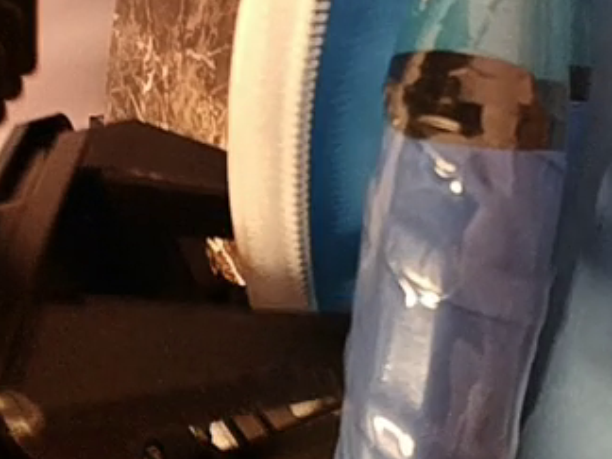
<question>If you stretched a string from the spot at column 21, row 342 straight to the spot at column 603, row 357, how long would it be in mm? Roughly is fine.</question>
<answer>112</answer>
<question>How far into the scene is the spot at column 70, row 384, counting from the camera in mm? Roughly is fine.</question>
<answer>84</answer>
<question>distance camera the spot at column 295, row 159
I need it in mm. Roughly is fine.</question>
<answer>98</answer>
<question>When you look at this picture and think about how far things are from the camera, which would you say is nearer, the spot at column 535, row 25 or the spot at column 2, row 0?</question>
<answer>spot at column 535, row 25</answer>
<question>How far is the spot at column 295, row 159 located from the spot at column 405, row 119 in mm? Roughly is fine.</question>
<answer>30</answer>
<question>how far between the spot at column 70, row 384 and the spot at column 2, row 0
I need it in mm. Roughly is fine.</question>
<answer>59</answer>
